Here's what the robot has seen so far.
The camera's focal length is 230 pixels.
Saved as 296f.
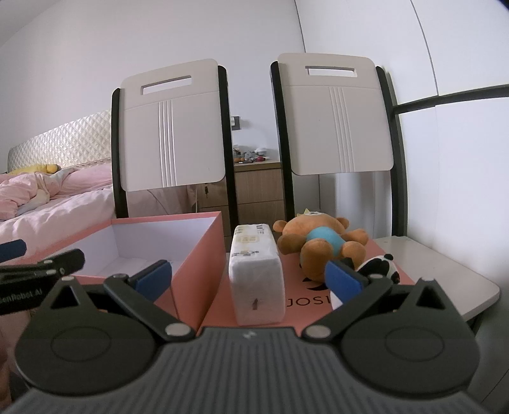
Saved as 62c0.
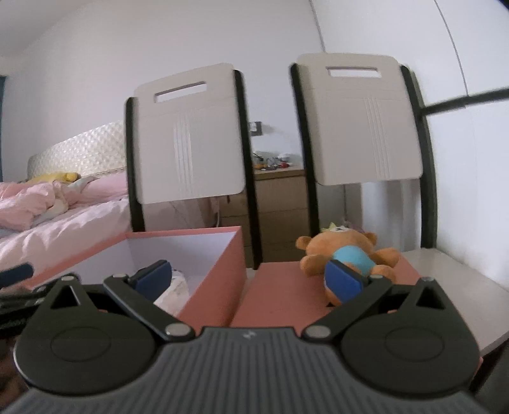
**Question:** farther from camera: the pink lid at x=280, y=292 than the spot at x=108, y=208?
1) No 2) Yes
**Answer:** 1

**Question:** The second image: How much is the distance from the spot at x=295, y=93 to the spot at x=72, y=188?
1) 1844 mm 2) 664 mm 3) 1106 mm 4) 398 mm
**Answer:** 3

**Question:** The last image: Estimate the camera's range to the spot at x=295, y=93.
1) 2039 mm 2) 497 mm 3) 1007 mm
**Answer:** 2

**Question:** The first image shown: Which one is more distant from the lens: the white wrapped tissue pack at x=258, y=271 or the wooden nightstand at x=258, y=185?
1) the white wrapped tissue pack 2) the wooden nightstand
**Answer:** 2

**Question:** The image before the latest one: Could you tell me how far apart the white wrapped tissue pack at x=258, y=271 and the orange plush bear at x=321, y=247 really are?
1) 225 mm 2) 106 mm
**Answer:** 2

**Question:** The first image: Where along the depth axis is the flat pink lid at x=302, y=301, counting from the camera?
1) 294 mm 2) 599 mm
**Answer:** 1

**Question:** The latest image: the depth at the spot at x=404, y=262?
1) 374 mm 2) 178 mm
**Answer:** 1

